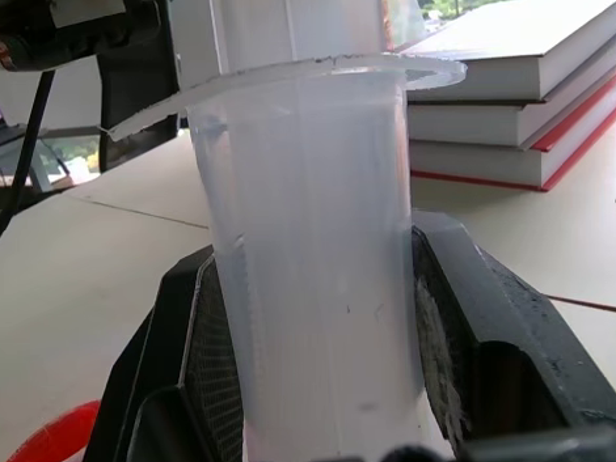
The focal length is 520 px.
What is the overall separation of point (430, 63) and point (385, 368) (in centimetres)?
4.8

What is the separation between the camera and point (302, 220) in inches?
3.04

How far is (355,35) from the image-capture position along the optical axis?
0.078 metres

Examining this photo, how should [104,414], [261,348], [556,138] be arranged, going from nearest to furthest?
1. [104,414]
2. [261,348]
3. [556,138]

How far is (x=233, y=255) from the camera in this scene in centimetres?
8.1

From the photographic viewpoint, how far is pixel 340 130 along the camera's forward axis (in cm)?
7.5

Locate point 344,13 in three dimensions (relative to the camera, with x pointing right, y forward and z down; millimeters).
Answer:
(5, 77, -32)

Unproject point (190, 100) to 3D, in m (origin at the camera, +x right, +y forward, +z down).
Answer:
(-0.018, 0.076, -0.020)

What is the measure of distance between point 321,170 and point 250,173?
1.0 cm

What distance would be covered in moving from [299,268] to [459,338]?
0.025 metres

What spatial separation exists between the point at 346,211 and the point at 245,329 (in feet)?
0.084

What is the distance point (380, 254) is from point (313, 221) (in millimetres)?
12

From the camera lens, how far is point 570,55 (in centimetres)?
39.8

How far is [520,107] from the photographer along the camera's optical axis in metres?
0.384

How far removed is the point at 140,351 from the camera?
0.069 meters

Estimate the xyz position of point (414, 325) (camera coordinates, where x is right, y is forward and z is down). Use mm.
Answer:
(17, 87, 15)

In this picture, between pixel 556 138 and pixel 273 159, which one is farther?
pixel 556 138

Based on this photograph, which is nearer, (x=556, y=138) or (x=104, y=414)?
(x=104, y=414)

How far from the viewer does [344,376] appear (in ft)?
0.276

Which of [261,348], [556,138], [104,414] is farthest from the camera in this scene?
[556,138]

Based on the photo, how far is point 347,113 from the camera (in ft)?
0.243

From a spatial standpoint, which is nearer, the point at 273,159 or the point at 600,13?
the point at 273,159

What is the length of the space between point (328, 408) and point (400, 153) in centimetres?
4.3
